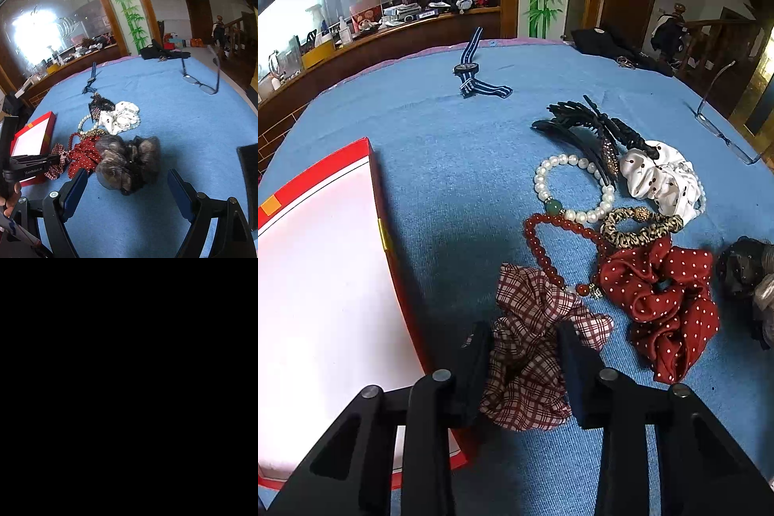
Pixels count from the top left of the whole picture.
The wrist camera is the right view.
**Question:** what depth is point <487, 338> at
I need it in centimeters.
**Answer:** 10.0 centimeters

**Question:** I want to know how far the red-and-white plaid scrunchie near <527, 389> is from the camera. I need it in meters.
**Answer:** 0.101 meters

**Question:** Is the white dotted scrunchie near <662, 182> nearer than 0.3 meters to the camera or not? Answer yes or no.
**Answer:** Yes

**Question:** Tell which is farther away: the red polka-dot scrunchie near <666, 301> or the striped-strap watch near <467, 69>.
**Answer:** The striped-strap watch

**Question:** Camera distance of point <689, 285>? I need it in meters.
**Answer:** 0.123 meters

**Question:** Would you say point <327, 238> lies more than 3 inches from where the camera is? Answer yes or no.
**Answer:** Yes

